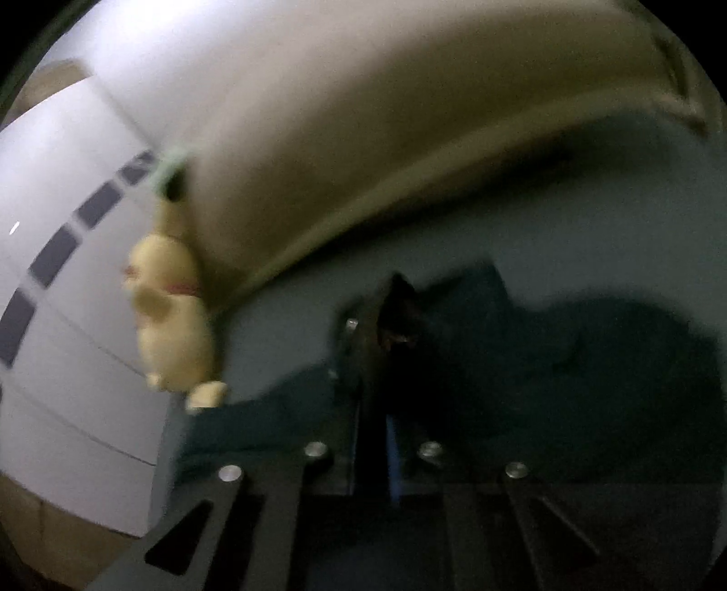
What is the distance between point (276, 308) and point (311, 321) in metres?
0.10

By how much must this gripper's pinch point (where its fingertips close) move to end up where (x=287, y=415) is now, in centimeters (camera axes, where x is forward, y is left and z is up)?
(15.0, 8.8, -6.7)

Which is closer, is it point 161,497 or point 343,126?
point 343,126

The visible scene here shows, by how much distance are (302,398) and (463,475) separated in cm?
24.7

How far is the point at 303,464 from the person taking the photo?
7.1 centimetres

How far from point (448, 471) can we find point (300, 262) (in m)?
0.48

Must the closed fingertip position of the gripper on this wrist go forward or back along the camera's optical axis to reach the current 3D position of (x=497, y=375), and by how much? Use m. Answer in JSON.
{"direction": "forward", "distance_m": 0.065}

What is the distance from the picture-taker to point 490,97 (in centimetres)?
23.3

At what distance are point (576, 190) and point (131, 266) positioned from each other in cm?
72.3

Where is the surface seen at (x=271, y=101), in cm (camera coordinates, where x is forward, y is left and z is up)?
(29.1, 13.9, 31.0)

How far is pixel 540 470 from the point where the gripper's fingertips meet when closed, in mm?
132

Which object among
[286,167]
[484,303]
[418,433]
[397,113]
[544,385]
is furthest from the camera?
[286,167]

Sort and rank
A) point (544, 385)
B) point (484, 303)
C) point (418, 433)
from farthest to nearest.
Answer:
point (484, 303)
point (544, 385)
point (418, 433)

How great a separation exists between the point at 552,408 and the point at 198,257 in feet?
1.94

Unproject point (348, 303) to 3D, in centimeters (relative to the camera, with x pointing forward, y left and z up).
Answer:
(36.7, 2.6, 2.0)

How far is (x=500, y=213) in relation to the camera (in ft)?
1.07

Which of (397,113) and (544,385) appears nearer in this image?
(544,385)

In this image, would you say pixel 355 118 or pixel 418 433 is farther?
pixel 355 118

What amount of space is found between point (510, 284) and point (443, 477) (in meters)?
0.25

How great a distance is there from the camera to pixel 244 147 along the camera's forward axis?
33.0 centimetres

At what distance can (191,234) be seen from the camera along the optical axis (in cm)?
43.9

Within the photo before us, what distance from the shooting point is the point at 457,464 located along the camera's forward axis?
0.07 meters

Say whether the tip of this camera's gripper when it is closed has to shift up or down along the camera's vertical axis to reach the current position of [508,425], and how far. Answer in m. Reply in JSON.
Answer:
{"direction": "down", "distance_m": 0.041}

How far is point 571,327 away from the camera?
17.6cm

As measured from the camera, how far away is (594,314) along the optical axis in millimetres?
168

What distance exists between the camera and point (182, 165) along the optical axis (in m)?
0.38

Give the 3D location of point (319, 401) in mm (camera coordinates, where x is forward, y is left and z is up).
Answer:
(275, 51, -85)
